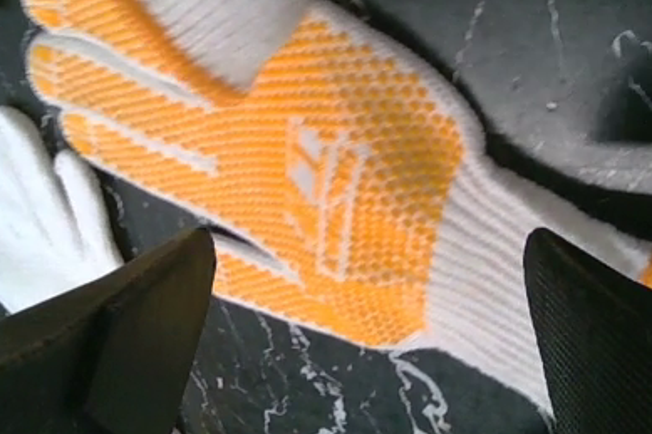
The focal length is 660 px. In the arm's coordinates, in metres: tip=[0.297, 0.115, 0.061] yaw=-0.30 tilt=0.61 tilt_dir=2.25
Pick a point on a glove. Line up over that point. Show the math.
Glove: pixel (37, 230)
Spot straight below the gripper: (434, 172)
Error right in the picture ≈ -0.215 m
Error up in the picture ≈ -0.107 m
Picture right, in the arm's axes = (cos(yaw), sin(yaw)) = (cos(-0.30), sin(-0.30)) = (0.955, -0.296)
Picture up, in the arm's axes = (-sin(yaw), cos(yaw)) = (0.296, 0.955)
Move = error right × picture right + error up × picture up = -0.215 × (0.955, -0.296) + (-0.107) × (0.296, 0.955) = (-0.237, -0.039) m
Target = tip + move = (0.297, 0.115) + (-0.237, -0.039) = (0.060, 0.076) m
Distance to move = √((-0.237)² + (-0.039)²) = 0.240 m
Already lined up (within 0.02 m)? 0.240 ≥ 0.02, so no
